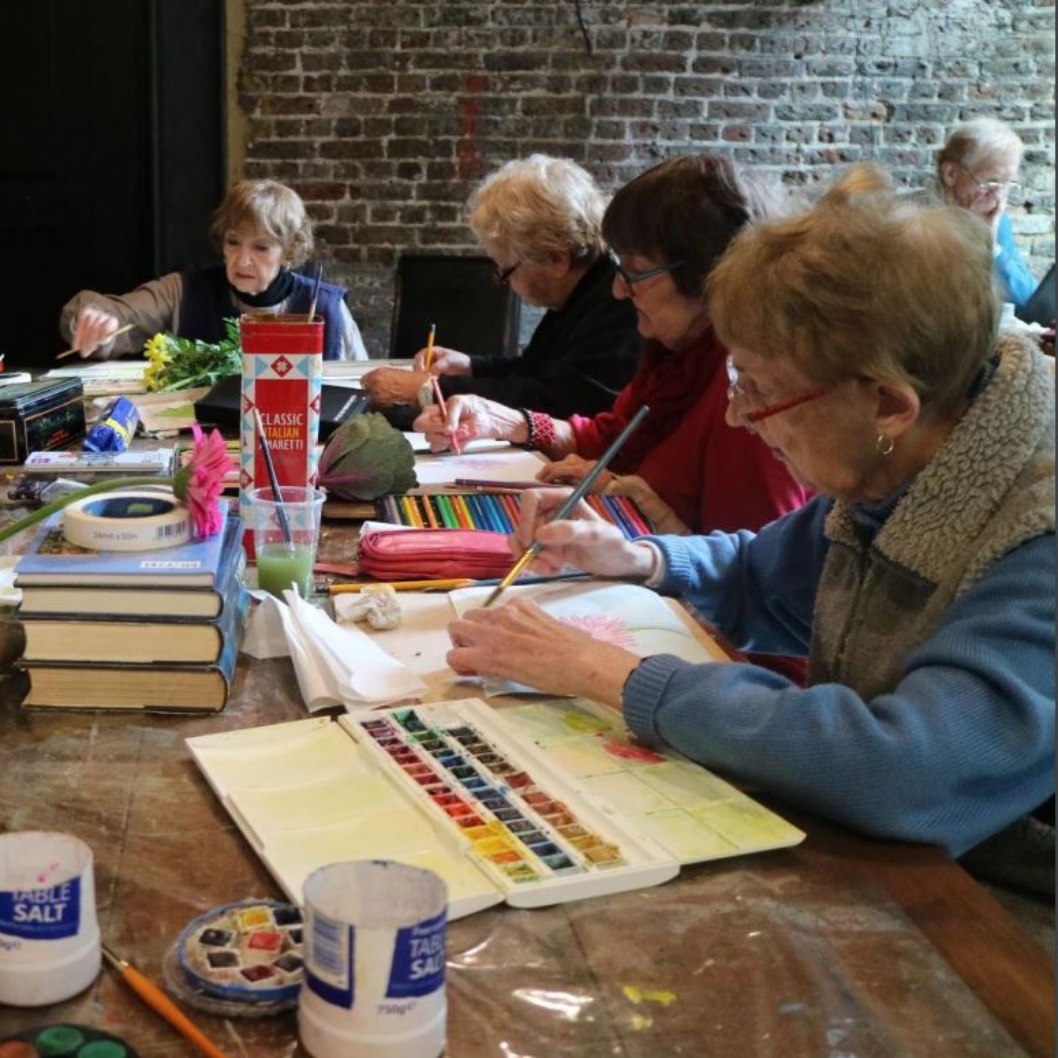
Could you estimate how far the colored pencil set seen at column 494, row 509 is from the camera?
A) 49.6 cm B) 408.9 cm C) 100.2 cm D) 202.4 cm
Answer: D
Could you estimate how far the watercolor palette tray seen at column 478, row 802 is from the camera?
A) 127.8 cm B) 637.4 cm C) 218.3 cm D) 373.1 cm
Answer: A
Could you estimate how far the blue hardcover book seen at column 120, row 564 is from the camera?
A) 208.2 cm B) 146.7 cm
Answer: B
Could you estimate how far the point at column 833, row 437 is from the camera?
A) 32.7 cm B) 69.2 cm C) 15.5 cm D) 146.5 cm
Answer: D
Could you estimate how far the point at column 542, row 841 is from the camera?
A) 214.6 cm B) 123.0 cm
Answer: B
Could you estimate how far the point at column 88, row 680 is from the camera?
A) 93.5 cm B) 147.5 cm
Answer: B
